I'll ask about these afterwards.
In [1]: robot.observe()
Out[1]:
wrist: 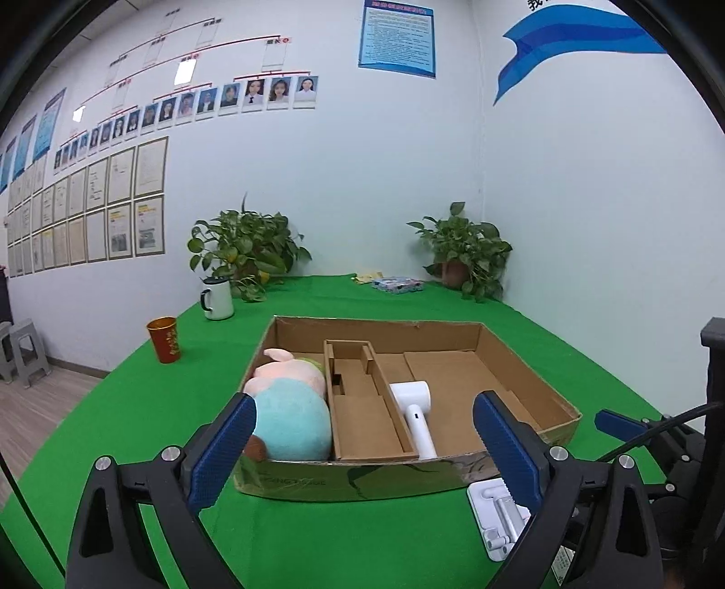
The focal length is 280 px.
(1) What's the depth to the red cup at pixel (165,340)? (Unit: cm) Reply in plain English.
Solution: Judging by eye, the red cup at pixel (165,340) is 45.6 cm from the camera.
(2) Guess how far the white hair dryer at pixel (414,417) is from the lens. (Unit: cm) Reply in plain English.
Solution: The picture puts the white hair dryer at pixel (414,417) at a depth of 33.3 cm.
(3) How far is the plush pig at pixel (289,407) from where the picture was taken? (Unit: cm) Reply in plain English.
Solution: Judging by eye, the plush pig at pixel (289,407) is 25.2 cm from the camera.
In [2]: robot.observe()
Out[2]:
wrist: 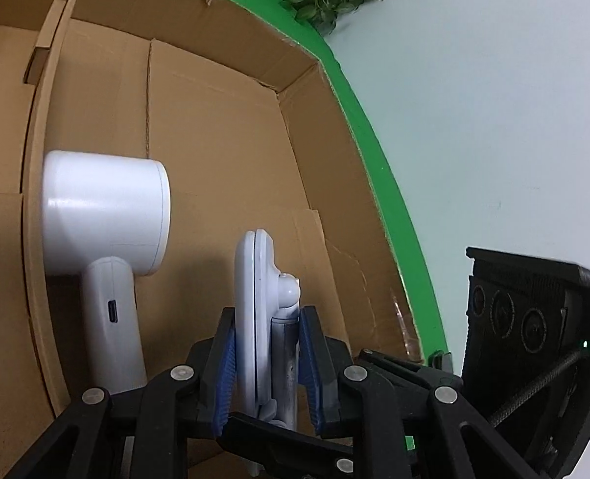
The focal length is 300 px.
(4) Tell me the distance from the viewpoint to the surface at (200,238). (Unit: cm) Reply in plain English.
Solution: In this image, the depth of the surface at (200,238) is roughly 19.0 cm.
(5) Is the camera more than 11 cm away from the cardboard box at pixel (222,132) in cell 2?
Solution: Yep.
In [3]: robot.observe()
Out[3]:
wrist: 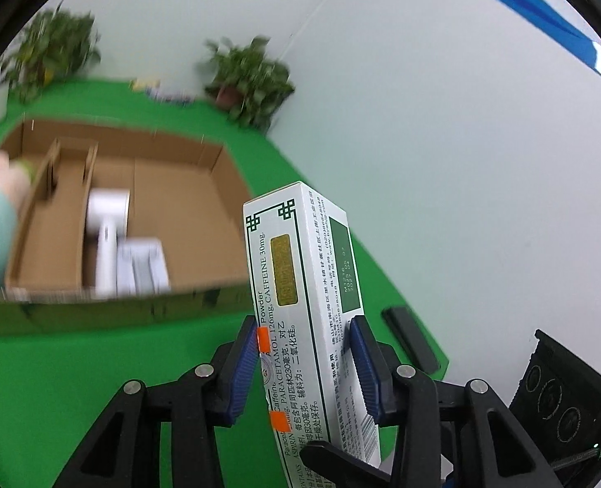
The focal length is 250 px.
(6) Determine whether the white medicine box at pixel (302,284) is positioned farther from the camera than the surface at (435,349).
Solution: Nope.
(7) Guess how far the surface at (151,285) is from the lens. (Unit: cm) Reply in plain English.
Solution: The distance from the camera to the surface at (151,285) comes out to 24.2 cm.
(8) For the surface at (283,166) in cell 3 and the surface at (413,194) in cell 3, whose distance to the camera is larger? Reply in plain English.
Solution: Between the surface at (283,166) in cell 3 and the surface at (413,194) in cell 3, the object deeper in the scene is the surface at (283,166) in cell 3.
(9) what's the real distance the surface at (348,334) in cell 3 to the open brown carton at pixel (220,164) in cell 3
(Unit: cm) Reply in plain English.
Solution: The distance separating the surface at (348,334) in cell 3 and the open brown carton at pixel (220,164) in cell 3 is roughly 41.0 cm.
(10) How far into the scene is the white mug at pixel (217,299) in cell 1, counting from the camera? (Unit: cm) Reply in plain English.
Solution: The estimated depth of the white mug at pixel (217,299) in cell 1 from the camera is 69.2 cm.
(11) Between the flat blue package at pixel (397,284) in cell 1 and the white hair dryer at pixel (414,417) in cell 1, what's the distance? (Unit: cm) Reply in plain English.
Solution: The distance from the flat blue package at pixel (397,284) in cell 1 to the white hair dryer at pixel (414,417) in cell 1 is 79.0 cm.
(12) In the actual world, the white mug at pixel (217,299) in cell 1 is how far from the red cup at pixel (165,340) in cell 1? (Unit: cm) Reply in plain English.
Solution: Between the white mug at pixel (217,299) in cell 1 and the red cup at pixel (165,340) in cell 1, the distance is 25.4 cm.
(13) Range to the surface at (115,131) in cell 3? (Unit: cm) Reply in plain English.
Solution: The range from the camera to the surface at (115,131) in cell 3 is 29.4 cm.
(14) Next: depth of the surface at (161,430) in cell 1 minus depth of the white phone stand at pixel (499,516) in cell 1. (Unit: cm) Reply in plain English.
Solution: The depth gap between the white phone stand at pixel (499,516) in cell 1 and the farther surface at (161,430) in cell 1 is 9.3 cm.
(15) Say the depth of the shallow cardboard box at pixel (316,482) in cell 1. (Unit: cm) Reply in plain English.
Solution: Relative to the camera, the shallow cardboard box at pixel (316,482) in cell 1 sits at a depth of 23.0 cm.
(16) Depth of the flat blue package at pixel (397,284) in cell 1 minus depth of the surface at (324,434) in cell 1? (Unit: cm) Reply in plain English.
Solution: Relative to the surface at (324,434) in cell 1, the flat blue package at pixel (397,284) in cell 1 is further back by 83.3 cm.
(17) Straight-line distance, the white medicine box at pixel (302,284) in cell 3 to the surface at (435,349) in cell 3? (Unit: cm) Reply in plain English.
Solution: The vector from the white medicine box at pixel (302,284) in cell 3 to the surface at (435,349) in cell 3 has a length of 55.3 cm.
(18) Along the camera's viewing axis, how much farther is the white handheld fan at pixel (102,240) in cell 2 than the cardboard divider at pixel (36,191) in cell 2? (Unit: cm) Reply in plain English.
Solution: Depth-wise, the white handheld fan at pixel (102,240) in cell 2 exceeds the cardboard divider at pixel (36,191) in cell 2 by 2.6 cm.
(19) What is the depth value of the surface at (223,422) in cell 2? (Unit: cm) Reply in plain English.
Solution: The estimated depth of the surface at (223,422) in cell 2 from the camera is 6.8 cm.
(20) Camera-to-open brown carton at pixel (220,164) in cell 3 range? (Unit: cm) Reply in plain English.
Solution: The open brown carton at pixel (220,164) in cell 3 appears at a camera distance of 43.5 cm.
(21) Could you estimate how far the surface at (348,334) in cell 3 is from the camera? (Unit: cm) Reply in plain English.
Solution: The range from the camera to the surface at (348,334) in cell 3 is 11.3 cm.
